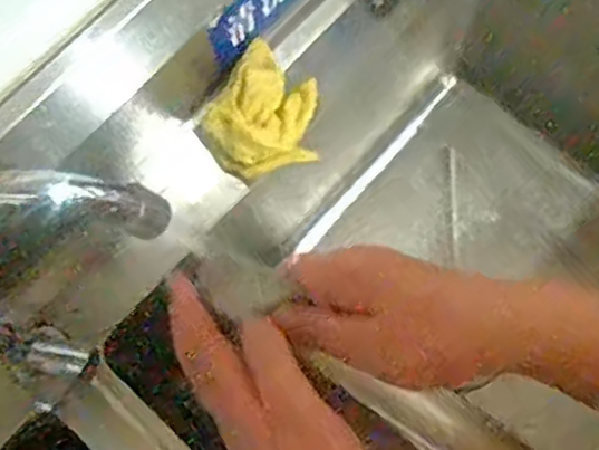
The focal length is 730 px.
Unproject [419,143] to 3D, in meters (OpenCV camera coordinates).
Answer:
(0.137, -0.092, 0.825)

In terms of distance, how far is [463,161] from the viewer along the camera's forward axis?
32.65 inches

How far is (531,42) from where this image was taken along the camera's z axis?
0.701 m

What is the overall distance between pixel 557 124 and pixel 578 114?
1.01 inches

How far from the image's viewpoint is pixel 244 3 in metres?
0.579

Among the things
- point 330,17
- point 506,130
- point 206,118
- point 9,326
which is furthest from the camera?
point 506,130

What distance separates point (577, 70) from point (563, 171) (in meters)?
0.155

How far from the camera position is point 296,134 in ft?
1.964

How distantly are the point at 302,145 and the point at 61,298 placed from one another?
224 mm

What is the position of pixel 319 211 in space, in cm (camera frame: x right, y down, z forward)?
(2.3, -1.5, 82.8)

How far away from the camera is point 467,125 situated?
2.715 ft

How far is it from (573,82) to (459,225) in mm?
204

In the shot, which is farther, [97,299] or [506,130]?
[506,130]

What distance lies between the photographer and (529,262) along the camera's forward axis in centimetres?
82.0

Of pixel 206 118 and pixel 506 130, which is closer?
pixel 206 118

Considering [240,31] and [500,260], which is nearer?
[240,31]

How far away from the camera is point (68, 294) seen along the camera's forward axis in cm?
53.0

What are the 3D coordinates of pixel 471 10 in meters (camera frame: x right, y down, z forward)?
(0.166, -0.207, 0.702)

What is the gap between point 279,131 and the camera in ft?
1.947

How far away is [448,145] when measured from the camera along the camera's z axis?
0.828 meters

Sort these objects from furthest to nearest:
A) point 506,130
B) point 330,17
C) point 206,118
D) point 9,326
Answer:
point 506,130 > point 330,17 > point 206,118 > point 9,326

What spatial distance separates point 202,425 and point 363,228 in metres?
0.335

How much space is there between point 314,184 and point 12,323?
1.375 ft
